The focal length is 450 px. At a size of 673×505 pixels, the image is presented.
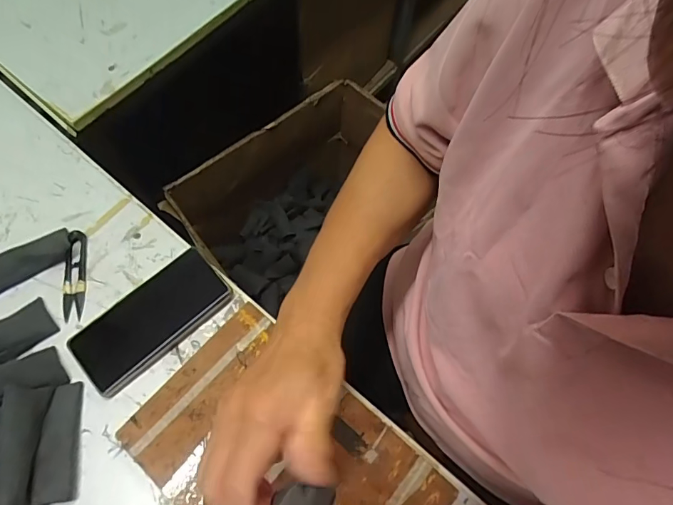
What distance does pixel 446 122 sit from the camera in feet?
1.000

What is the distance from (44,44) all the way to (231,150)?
33.4 cm

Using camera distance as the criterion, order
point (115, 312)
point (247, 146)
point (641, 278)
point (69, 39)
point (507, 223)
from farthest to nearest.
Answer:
1. point (247, 146)
2. point (69, 39)
3. point (115, 312)
4. point (507, 223)
5. point (641, 278)

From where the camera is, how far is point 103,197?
52.2cm

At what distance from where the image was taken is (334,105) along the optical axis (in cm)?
93.1

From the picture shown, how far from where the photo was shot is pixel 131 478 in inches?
15.96

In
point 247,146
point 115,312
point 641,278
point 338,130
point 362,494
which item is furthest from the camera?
point 338,130

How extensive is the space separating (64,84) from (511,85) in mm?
572

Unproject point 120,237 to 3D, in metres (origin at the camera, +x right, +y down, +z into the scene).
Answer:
(-0.244, -0.017, 0.506)

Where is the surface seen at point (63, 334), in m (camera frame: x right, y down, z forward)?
(-0.282, 0.085, 0.460)

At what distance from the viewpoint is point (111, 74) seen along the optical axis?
0.584 meters

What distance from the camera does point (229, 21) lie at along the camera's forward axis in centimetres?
63.1

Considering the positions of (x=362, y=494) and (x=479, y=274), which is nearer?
(x=479, y=274)

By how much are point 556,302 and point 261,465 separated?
7.22 inches

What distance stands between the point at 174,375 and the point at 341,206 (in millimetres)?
242

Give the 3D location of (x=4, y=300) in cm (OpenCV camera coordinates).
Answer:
(-35.2, 5.1, 47.1)

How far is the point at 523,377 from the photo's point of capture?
29.7 centimetres

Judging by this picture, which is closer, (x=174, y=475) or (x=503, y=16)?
(x=503, y=16)

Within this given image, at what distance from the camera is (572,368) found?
10.56 inches

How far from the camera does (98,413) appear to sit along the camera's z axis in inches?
16.99

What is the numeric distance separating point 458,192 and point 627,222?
0.125m

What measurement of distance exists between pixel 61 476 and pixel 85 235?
0.806 ft
